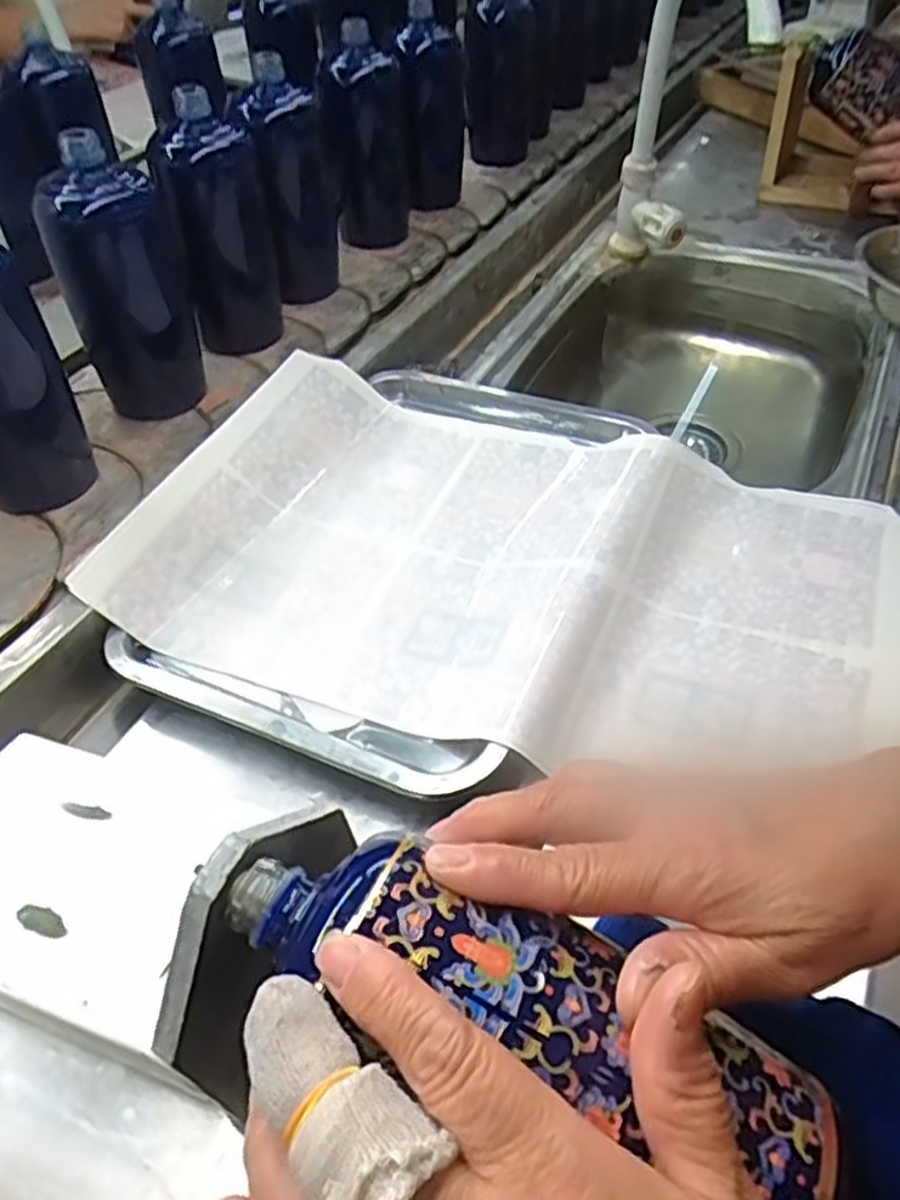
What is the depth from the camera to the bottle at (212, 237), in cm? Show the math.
Edges: (182, 83), (260, 352)
Physical size parallel to the image plane ≈ 23.3 cm
Apparent size = √((260 − 182)² + (352 − 83)²) = 280 px
Focal length ≈ 800 px
Distance = focal length × physical size / apparent size = 800 × 23.3 / 280 = 66.6 cm
